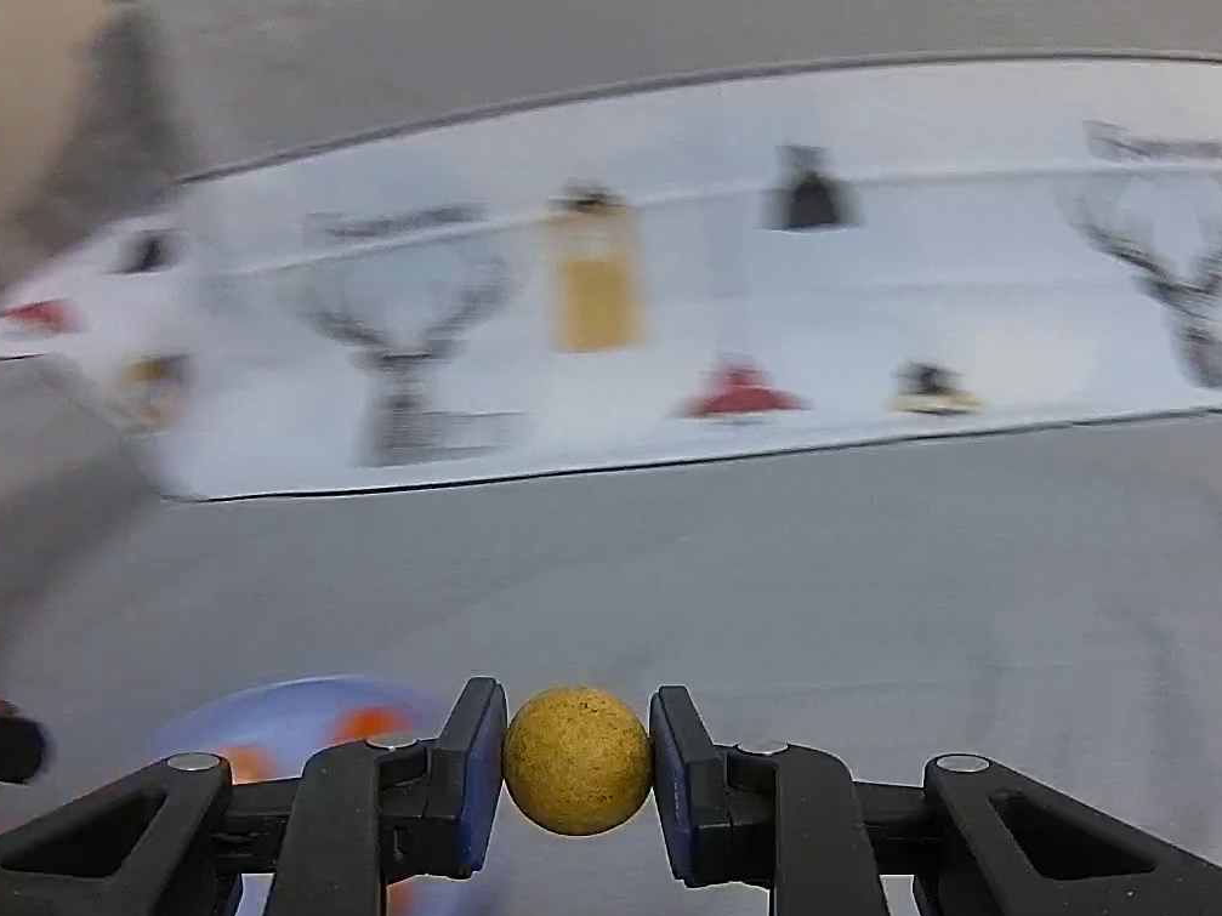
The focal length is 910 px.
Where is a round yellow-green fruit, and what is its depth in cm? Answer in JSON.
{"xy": [577, 744], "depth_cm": 12.4}
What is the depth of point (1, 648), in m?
0.478
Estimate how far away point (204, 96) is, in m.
0.670
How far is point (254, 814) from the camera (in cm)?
8.7
